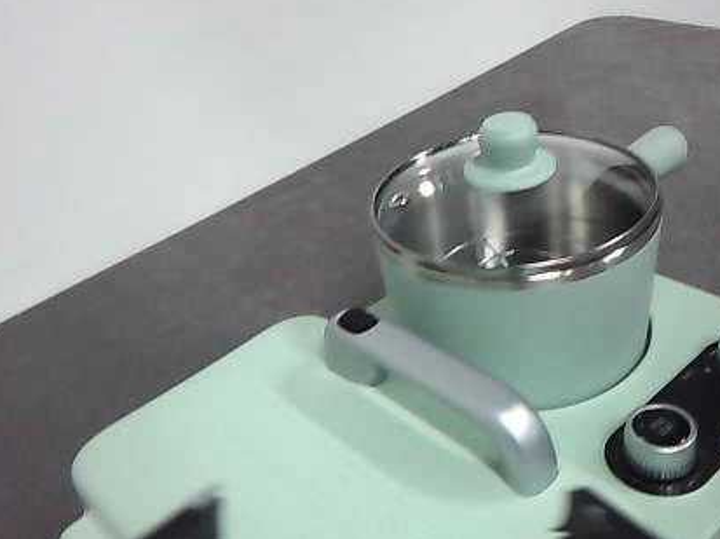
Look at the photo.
the knob at (661, 429) est. width (millimetres): 32
depth reading for the mint-green cylindrical steamer pot at (516, 232) (millimetres): 445
